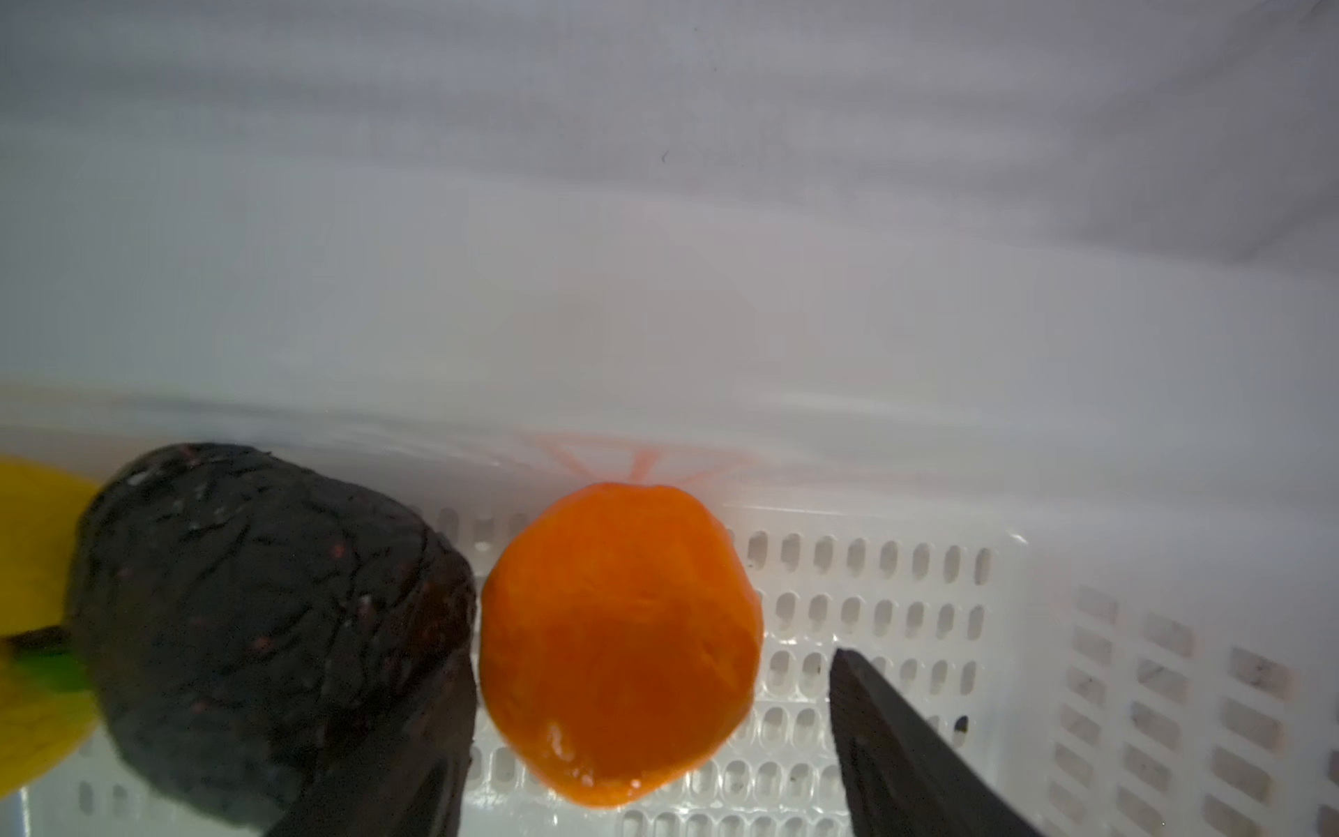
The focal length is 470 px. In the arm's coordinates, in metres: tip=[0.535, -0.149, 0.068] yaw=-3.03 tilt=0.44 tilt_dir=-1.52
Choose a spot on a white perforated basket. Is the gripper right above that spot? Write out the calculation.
White perforated basket: pixel (906, 579)
Going straight down, the gripper lands at: (653, 684)
Error right in the image ≈ 0.074 m
Error up in the image ≈ 0.004 m
Image right, in the arm's axes = (cos(yaw), sin(yaw)) = (cos(-3.03), sin(-3.03)) = (-0.994, -0.111)
Image up, in the arm's axes = (-sin(yaw), cos(yaw)) = (0.111, -0.994)
Move = error right × image right + error up × image up = 0.074 × (-0.994, -0.111) + 0.004 × (0.111, -0.994) = (-0.073, -0.012) m
Target = tip + move = (0.535, -0.149) + (-0.073, -0.012) = (0.462, -0.161) m
Distance to move = √((-0.073)² + (-0.012)²) = 0.074 m
Lined up (within 0.02 m)? 0.074 ≥ 0.02, so no
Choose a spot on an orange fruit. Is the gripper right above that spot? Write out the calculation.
Orange fruit: pixel (615, 653)
Going straight down, the gripper lands at: (653, 684)
Error right in the image ≈ -0.008 m
Error up in the image ≈ 0.009 m
Image right, in the arm's axes = (cos(yaw), sin(yaw)) = (cos(-3.03), sin(-3.03)) = (-0.994, -0.111)
Image up, in the arm's axes = (-sin(yaw), cos(yaw)) = (0.111, -0.994)
Move = error right × image right + error up × image up = -0.008 × (-0.994, -0.111) + 0.009 × (0.111, -0.994) = (0.009, -0.008) m
Target = tip + move = (0.535, -0.149) + (0.009, -0.008) = (0.544, -0.157) m
Distance to move = √(0.009² + (-0.008)²) = 0.012 m
Lined up (within 0.02 m)? 0.012 < 0.02, so yes
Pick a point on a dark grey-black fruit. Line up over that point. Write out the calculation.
Dark grey-black fruit: pixel (268, 614)
Going straight down, the gripper lands at: (653, 684)
Error right in the image ≈ -0.063 m
Error up in the image ≈ 0.021 m
Image right, in the arm's axes = (cos(yaw), sin(yaw)) = (cos(-3.03), sin(-3.03)) = (-0.994, -0.111)
Image up, in the arm's axes = (-sin(yaw), cos(yaw)) = (0.111, -0.994)
Move = error right × image right + error up × image up = -0.063 × (-0.994, -0.111) + 0.021 × (0.111, -0.994) = (0.065, -0.014) m
Target = tip + move = (0.535, -0.149) + (0.065, -0.014) = (0.600, -0.163) m
Distance to move = √(0.065² + (-0.014)²) = 0.066 m
Lined up before the move (within 0.02 m)? 0.066 ≥ 0.02, so no
